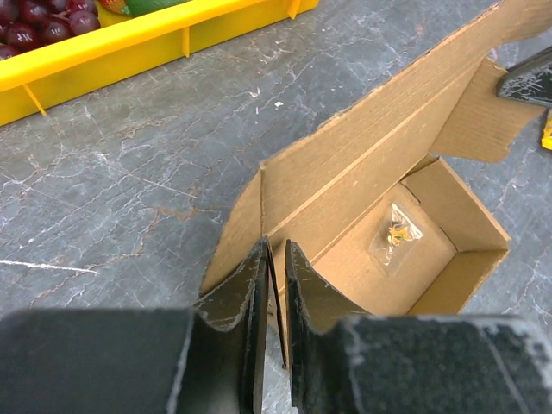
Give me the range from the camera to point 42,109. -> Approximately 24.5 centimeters
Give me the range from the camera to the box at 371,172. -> Approximately 18.2 centimeters
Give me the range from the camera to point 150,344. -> Approximately 3.4 centimeters
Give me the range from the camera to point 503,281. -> Approximately 32.9 centimeters
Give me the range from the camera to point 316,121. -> Approximately 32.9 centimeters
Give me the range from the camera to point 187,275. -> Approximately 25.3 centimeters
